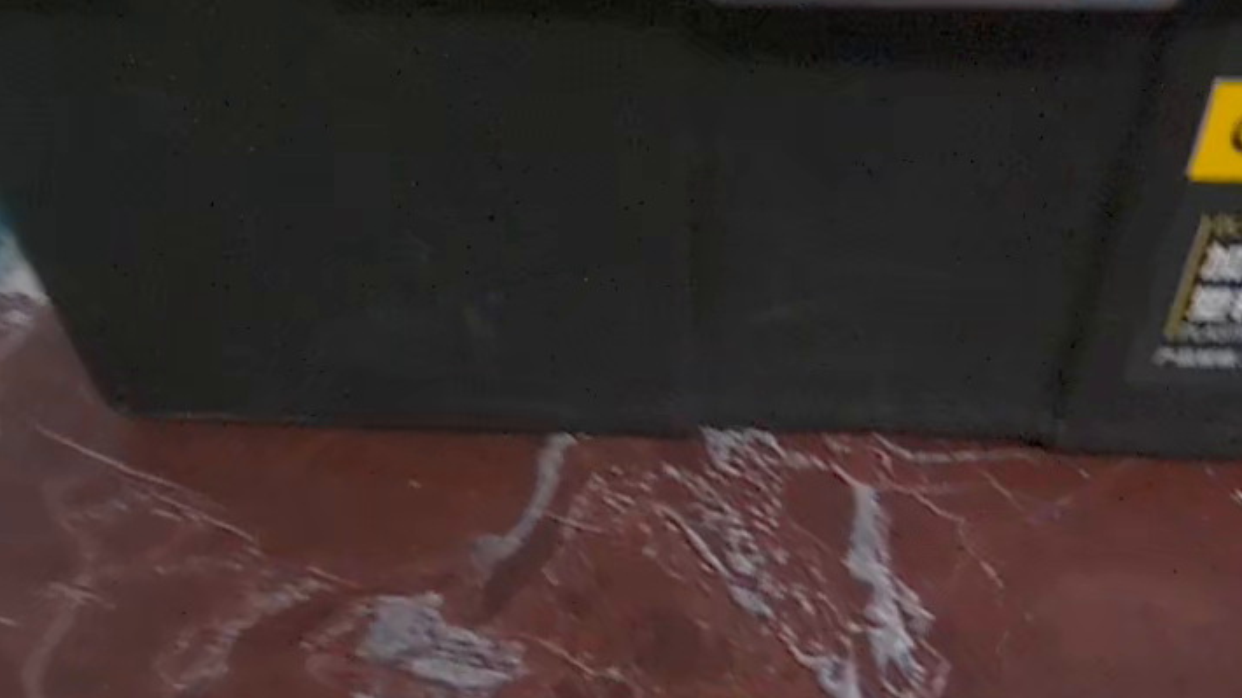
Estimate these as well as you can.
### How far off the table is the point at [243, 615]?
0.000 m.

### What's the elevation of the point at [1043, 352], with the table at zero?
0.031 m.

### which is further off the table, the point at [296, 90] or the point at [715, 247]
The point at [296, 90].

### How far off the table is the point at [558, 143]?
0.074 m.

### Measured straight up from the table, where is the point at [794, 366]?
0.025 m.

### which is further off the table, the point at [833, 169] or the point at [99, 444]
The point at [833, 169].

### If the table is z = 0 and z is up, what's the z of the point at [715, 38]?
0.092 m.

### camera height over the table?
0.178 m.

